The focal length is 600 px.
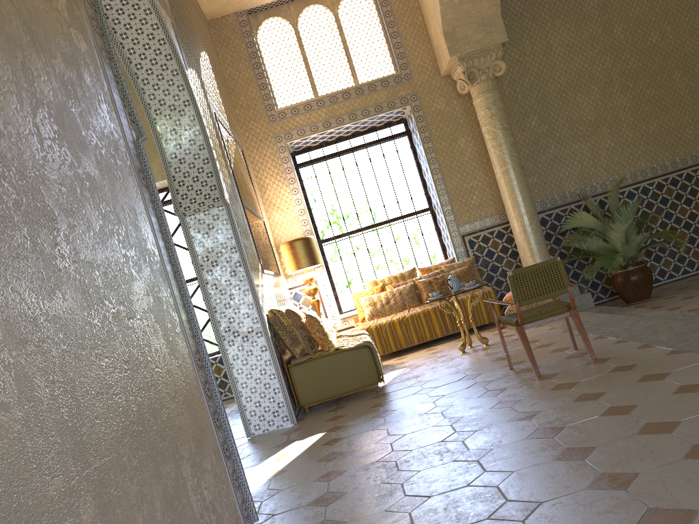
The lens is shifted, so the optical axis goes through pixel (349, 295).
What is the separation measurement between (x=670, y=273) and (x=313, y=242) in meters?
7.79

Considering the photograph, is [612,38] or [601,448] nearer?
[601,448]

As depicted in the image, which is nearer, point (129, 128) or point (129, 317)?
point (129, 317)

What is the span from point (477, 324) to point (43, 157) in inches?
386

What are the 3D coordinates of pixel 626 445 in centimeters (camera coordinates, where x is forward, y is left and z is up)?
(402, -184, -99)

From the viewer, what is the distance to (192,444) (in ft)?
12.6

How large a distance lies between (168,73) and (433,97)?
22.6 feet

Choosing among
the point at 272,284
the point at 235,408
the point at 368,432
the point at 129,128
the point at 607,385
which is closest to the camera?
the point at 129,128

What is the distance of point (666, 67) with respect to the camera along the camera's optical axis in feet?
43.0

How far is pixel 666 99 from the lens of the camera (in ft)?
43.0

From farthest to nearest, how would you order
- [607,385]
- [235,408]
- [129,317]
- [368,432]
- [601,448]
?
[235,408], [368,432], [607,385], [601,448], [129,317]

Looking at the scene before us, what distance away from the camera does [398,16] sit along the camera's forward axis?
42.9ft

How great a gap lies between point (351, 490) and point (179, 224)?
10014 millimetres

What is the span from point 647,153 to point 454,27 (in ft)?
16.6

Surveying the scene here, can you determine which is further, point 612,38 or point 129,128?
point 612,38

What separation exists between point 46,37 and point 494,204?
1084 centimetres

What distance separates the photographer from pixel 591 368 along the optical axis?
6351 mm

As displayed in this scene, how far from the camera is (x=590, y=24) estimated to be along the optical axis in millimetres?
13090

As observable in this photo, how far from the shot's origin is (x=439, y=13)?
11.8m

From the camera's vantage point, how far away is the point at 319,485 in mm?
5171

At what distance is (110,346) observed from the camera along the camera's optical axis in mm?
3061

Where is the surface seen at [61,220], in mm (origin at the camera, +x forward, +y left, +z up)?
(2929, 1398, 364)

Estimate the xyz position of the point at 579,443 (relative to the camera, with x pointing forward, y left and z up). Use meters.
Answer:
(4.31, -1.64, -1.06)
